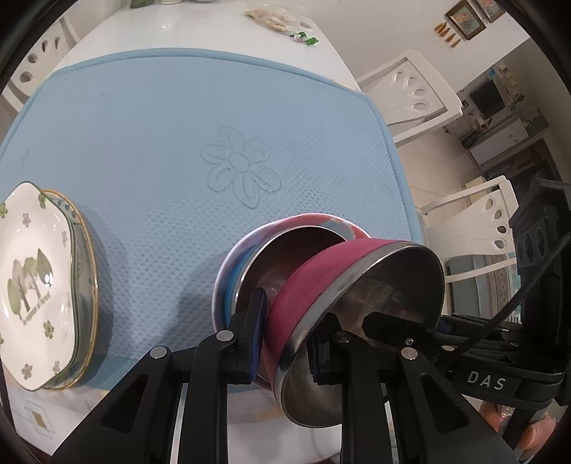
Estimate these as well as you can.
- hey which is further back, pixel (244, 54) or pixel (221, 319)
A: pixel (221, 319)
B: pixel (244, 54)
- B
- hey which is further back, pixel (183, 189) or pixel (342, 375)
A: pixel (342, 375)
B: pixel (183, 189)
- B
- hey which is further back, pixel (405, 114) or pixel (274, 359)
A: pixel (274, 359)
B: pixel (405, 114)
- B
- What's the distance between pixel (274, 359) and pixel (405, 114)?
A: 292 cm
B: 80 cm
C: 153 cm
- B
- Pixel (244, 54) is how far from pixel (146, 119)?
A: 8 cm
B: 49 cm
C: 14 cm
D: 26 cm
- D
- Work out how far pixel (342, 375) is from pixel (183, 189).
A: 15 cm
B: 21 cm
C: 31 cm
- B
